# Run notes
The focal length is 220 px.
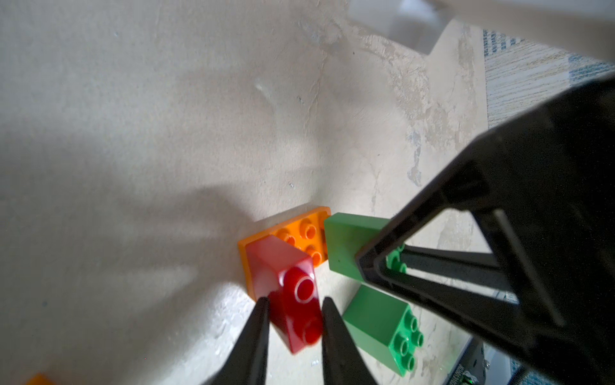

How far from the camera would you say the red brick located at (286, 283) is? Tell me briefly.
Looks like 0.082m.
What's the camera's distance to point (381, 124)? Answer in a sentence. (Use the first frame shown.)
I'd estimate 0.192m.
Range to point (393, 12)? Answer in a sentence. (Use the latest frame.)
That's 0.074m.
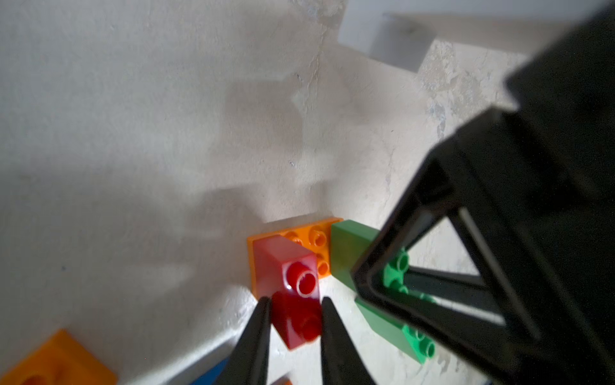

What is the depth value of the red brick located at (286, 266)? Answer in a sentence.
The camera is 0.082m from the red brick located at (286, 266).
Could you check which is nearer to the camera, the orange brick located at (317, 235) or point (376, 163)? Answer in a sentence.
The orange brick located at (317, 235) is closer to the camera.
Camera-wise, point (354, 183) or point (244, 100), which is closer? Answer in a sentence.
Point (244, 100) is nearer.
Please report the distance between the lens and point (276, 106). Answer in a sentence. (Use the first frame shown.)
It's about 0.126m away.
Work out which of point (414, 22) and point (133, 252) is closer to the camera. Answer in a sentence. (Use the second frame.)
Pretty sure it's point (414, 22).
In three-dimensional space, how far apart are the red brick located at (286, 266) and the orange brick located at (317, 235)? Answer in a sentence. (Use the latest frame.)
It's about 0.047m.
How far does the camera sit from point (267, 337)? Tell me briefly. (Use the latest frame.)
About 0.079m from the camera.
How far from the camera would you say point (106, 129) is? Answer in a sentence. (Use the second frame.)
The camera is 0.089m from point (106, 129).
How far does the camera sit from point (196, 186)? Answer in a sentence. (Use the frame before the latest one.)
I'd say 0.099m.
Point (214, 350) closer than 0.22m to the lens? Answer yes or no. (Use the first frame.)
Yes
